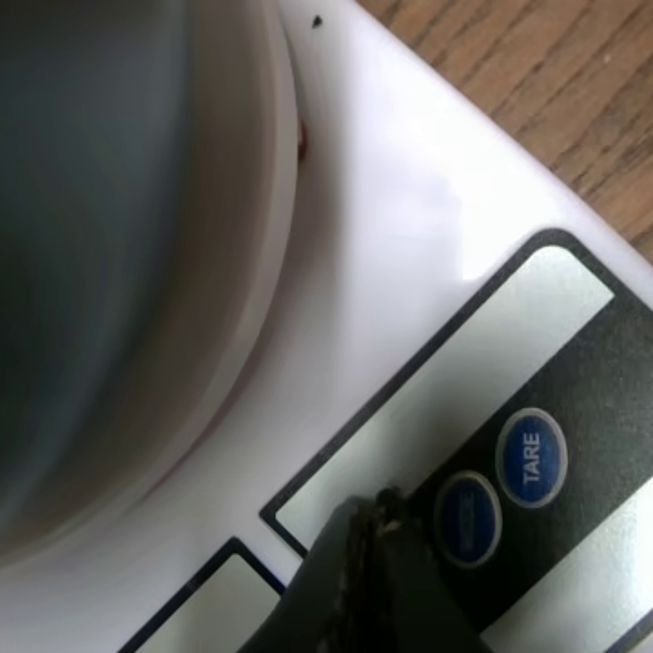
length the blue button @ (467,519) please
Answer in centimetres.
1.5 cm.

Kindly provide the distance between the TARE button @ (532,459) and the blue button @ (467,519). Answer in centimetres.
1.4 cm.

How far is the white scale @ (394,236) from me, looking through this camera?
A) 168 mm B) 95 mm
B

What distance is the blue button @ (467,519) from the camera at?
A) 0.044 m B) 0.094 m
B

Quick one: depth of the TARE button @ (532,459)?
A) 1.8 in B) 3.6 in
B

